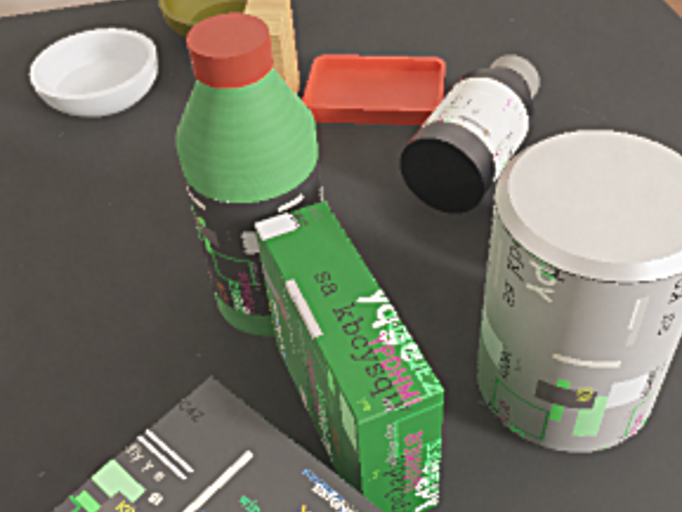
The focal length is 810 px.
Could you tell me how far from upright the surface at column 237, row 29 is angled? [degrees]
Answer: 90 deg
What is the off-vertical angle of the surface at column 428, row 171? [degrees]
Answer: 0 deg
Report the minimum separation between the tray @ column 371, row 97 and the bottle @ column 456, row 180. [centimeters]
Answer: 1.3 cm
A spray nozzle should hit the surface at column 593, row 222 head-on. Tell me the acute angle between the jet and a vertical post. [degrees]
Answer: 0 deg
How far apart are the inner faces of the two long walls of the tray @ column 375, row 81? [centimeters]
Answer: 5.1 cm
